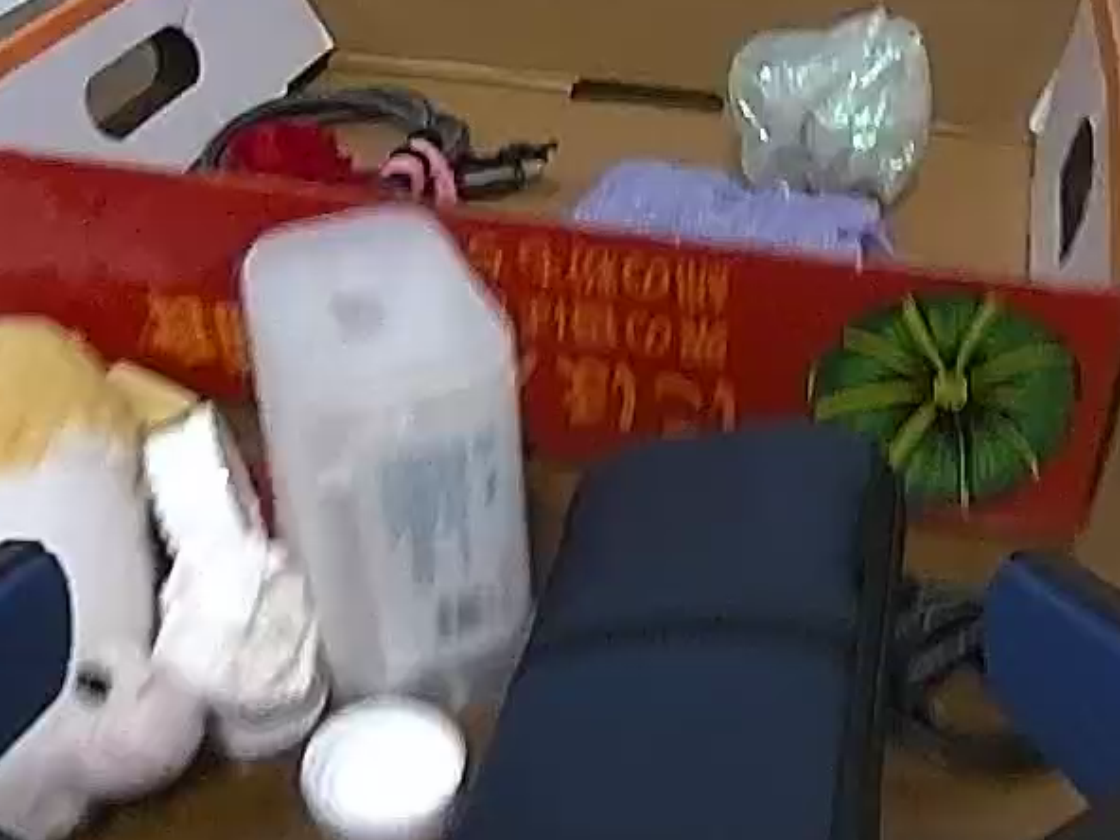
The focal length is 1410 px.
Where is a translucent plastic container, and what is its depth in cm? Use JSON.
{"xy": [388, 364], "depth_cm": 24.1}
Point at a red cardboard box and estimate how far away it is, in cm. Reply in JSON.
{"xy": [40, 176], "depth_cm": 34.9}
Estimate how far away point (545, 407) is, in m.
0.33
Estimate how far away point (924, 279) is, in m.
0.28
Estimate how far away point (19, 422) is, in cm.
26.9
